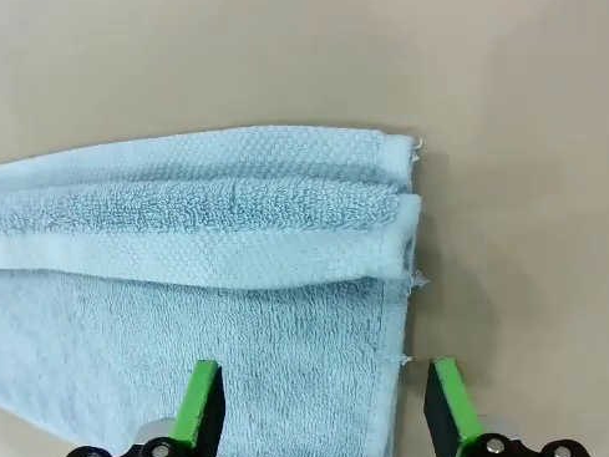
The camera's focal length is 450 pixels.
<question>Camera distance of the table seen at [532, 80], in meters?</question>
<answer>Close to 0.117 m.</answer>
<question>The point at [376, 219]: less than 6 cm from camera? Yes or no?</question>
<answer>No.</answer>
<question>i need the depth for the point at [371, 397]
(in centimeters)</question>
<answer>Around 15.1 cm.</answer>
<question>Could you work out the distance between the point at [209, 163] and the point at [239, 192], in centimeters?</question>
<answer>Just about 2.3 cm.</answer>
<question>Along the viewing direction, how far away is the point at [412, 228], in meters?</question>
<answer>0.128 m, roughly.</answer>
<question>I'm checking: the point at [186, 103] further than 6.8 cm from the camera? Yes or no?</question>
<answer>Yes.</answer>
